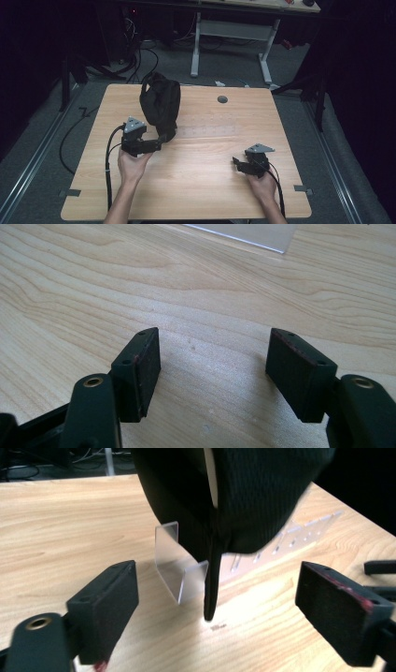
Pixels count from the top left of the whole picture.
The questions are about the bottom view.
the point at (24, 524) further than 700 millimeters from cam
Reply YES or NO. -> NO.
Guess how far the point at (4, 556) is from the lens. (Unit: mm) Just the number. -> 242
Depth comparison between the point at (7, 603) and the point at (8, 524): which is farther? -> point at (8, 524)
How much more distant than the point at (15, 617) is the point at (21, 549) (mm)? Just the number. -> 62
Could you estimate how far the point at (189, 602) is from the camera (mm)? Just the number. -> 260
